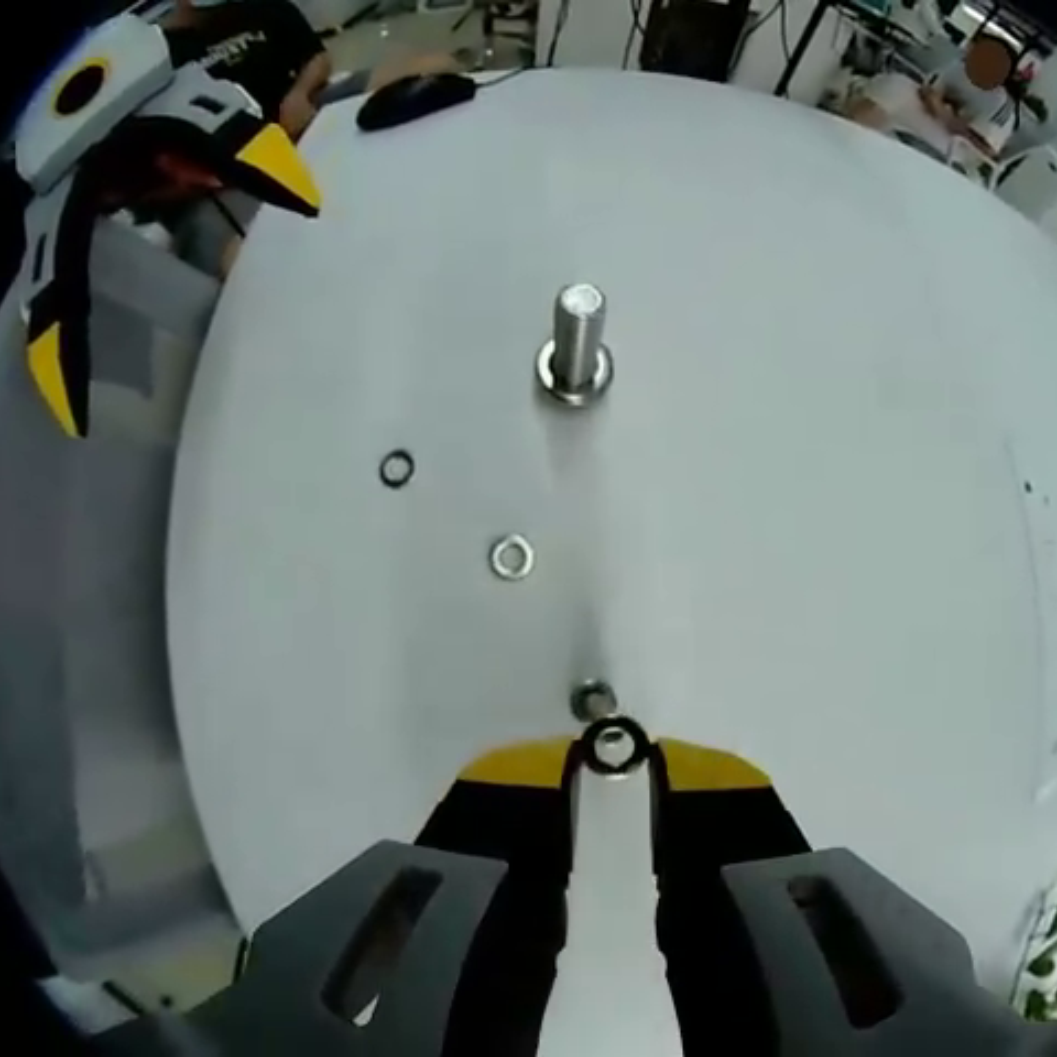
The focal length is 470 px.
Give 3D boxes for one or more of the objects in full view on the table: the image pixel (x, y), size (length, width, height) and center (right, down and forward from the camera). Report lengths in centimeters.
1. silver metal bolt: [573, 366], [3.4, 2.6, 6.7], [1.8, -7.3, 18.8] cm

